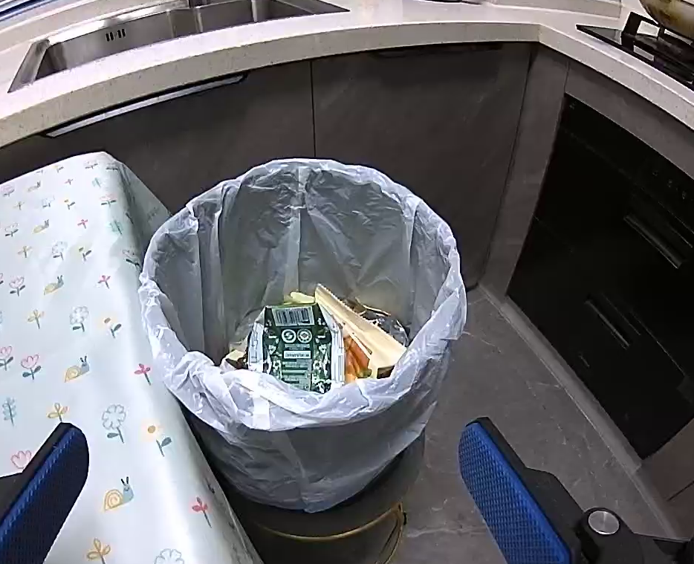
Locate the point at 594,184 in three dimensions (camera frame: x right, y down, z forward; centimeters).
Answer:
(51.5, -20.0, 83.5)

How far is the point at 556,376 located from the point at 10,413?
1.189 metres

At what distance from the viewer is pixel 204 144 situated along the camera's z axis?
0.636 meters

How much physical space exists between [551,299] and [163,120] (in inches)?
37.23

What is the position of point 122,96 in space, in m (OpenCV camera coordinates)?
(-0.281, -0.246, 0.512)

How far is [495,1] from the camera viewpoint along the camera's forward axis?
82.4 centimetres

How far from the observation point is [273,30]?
60.1 centimetres

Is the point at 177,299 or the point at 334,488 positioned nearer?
the point at 334,488

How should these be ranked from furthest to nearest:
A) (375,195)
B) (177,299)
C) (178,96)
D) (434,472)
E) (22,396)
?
(434,472), (178,96), (375,195), (177,299), (22,396)

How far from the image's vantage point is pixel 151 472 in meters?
0.217

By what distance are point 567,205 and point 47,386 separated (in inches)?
39.06

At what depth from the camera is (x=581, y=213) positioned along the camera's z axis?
2.938 ft

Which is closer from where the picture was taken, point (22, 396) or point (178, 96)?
point (22, 396)

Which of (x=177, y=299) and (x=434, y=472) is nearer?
(x=177, y=299)

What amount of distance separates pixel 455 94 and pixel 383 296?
1.711ft

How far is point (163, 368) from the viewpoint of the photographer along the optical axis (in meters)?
0.264

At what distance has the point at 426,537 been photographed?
85.1cm

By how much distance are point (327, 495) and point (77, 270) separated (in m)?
0.272

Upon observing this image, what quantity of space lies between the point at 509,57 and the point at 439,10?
0.551ft

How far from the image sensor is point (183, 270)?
37.4 cm

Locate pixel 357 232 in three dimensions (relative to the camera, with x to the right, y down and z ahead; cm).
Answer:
(1.1, -4.9, 45.0)

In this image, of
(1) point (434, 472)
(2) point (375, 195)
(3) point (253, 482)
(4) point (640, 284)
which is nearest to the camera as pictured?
(3) point (253, 482)

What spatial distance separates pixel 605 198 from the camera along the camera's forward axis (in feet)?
2.695
